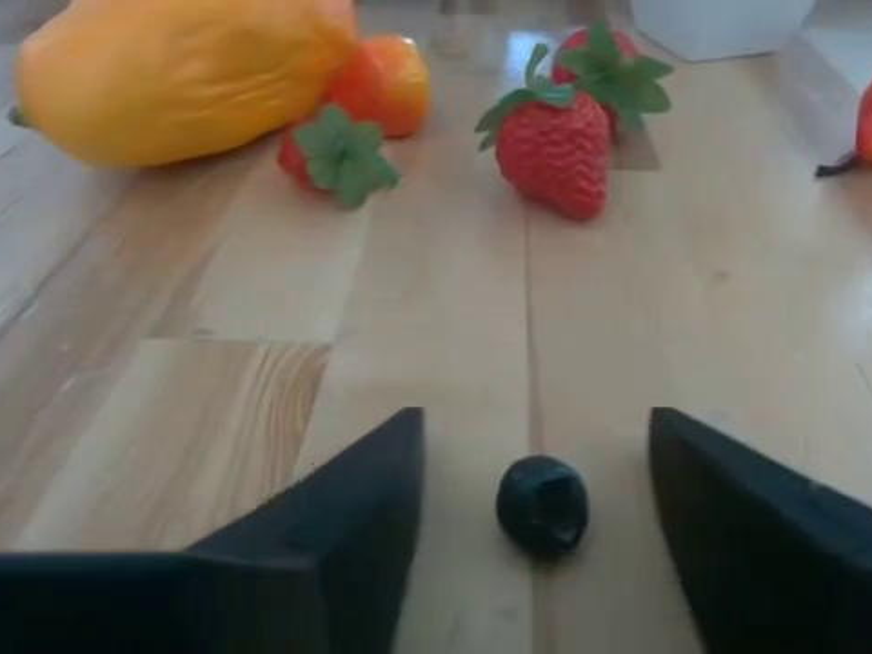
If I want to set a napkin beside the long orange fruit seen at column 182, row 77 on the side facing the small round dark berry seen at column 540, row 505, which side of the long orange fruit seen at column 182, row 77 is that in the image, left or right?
Right.
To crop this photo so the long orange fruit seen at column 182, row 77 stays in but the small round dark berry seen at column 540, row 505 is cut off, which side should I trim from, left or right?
Right.
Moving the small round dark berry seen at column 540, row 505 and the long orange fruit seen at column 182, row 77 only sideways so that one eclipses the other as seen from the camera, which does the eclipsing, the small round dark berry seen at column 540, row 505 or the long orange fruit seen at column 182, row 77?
The small round dark berry.
